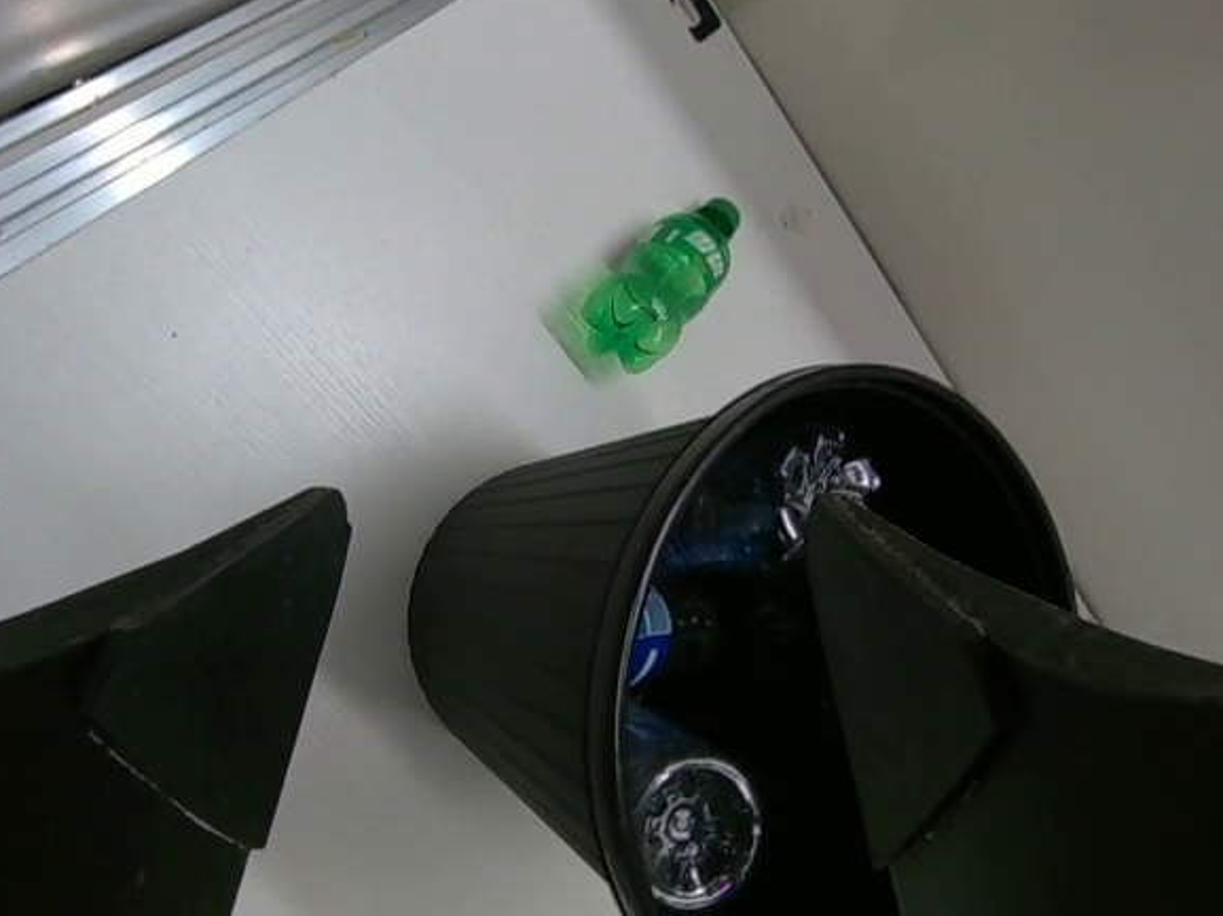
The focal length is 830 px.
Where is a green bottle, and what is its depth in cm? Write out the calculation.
Position in the image: (640, 312)
Edge pixels: (636, 252), (697, 311)
Span in pixels = sqrt((697 - 636)^2 + (311 - 252)^2) = 85 px
Physical span: about 5.4 cm
Depth = focal length * physical span / span in pixels = 830 * 5.4 / 85 = 52.7 cm
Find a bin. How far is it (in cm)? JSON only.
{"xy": [536, 568], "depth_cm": 32.6}
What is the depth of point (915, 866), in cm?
9.7
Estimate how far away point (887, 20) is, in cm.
55.7
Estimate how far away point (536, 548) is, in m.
0.335
